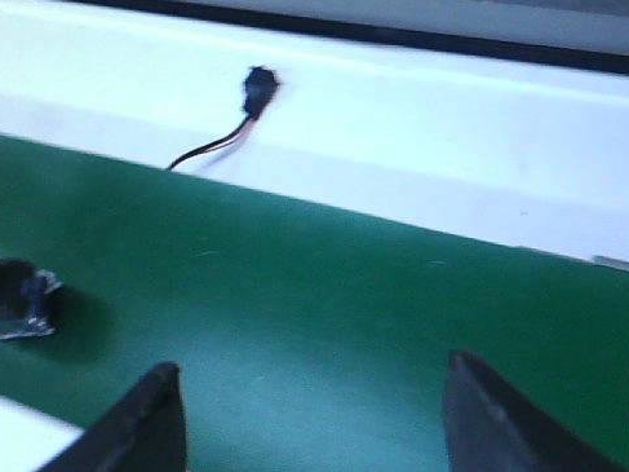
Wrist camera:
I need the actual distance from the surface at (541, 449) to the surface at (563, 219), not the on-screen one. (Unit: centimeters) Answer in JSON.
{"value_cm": 32.3}
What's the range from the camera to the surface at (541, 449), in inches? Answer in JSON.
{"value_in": 3.2}
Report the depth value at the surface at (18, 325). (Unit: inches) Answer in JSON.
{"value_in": 12.3}
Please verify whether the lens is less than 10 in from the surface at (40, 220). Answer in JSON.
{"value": false}
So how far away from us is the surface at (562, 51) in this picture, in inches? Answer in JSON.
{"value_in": 16.9}
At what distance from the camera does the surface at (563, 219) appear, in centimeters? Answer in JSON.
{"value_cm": 37.8}
